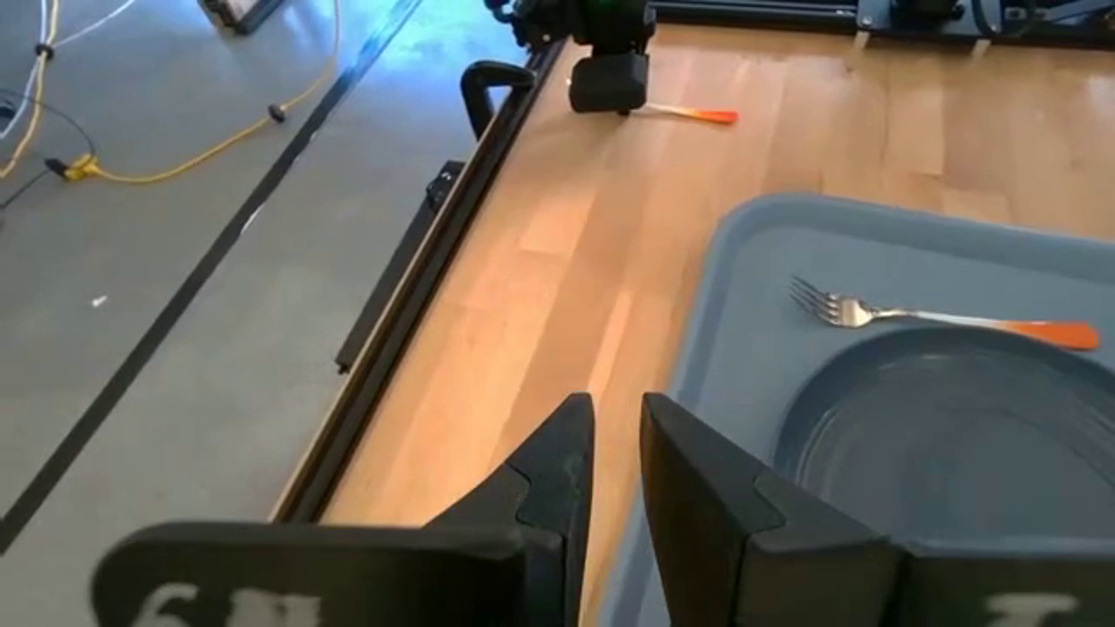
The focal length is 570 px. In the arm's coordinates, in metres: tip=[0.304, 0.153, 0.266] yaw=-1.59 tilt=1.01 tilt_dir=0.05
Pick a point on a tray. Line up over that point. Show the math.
Tray: pixel (732, 296)
Going straight down, the gripper lands: below the picture
Gap right in the picture ≈ 0.094 m
Gap up in the picture ≈ 0.234 m
Picture right, in the arm's axes = (cos(yaw), sin(yaw)) = (cos(-1.59), sin(-1.59)) = (-0.019, -1.000)
Picture up, in the arm's axes = (-sin(yaw), cos(yaw)) = (1.000, -0.019)
Move = gap right × picture right + gap up × picture up = 0.094 × (-0.019, -1.000) + 0.234 × (1.000, -0.019) = (0.232, -0.098) m
Target = tip + move = (0.304, 0.153) + (0.232, -0.098) = (0.536, 0.055) m
Distance to move = √(0.232² + (-0.098)²) = 0.252 m
Lined up before moving (within 0.02 m)? 0.252 ≥ 0.02, so no
